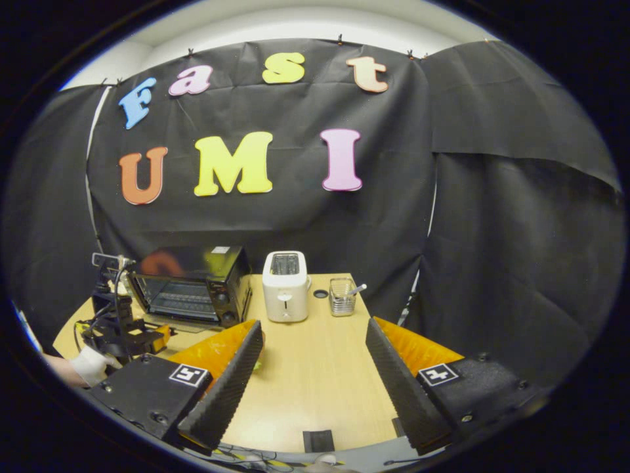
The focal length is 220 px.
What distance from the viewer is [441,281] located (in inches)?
32.61

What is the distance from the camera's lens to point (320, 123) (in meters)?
0.78

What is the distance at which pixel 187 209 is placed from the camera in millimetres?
829

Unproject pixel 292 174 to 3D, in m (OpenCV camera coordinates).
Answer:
(-0.093, -0.294, 0.840)

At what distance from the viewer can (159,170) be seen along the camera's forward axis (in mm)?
742

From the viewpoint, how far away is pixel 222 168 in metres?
0.81

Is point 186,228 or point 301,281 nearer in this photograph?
point 301,281

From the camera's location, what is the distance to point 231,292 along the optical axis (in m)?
0.49

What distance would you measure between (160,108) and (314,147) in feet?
2.63

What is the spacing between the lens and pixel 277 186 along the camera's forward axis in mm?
852

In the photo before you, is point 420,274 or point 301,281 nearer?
point 301,281

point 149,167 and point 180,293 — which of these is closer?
point 180,293

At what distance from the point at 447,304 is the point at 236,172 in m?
1.15

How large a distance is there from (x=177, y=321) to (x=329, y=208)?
763 millimetres

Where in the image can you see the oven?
(193,282)

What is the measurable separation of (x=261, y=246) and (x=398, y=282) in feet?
2.39

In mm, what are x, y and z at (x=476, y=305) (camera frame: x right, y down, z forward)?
(634, 294, 593)

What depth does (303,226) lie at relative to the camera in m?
0.90
